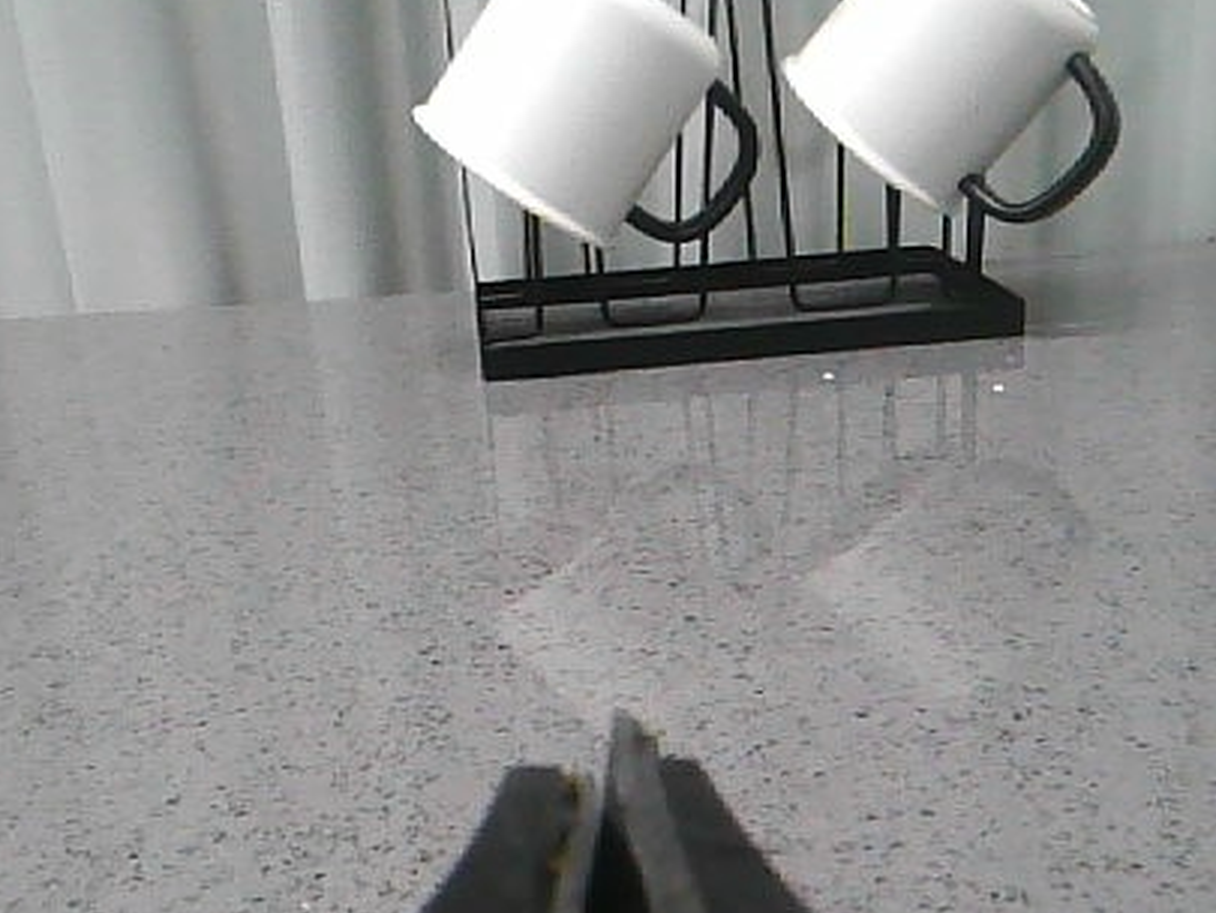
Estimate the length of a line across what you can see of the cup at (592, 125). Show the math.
Actual size: about 8.6 cm
Endpoints: (533, 211), (674, 9)
Size in pixels = sqrt((674 - 533)^2 + (211 - 9)^2) = 246 px
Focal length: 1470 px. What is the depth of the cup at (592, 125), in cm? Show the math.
Distance from the camera = focal length * actual size / size in pixels = 1470 * 8.6 / 246 = 51.4 cm
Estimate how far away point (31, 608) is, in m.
0.41
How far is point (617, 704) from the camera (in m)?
0.34
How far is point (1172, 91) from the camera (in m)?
0.76
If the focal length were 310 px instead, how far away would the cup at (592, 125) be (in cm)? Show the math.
Distance from the camera = focal length * actual size / size in pixels = 310 * 8.6 / 246 = 10.8 cm
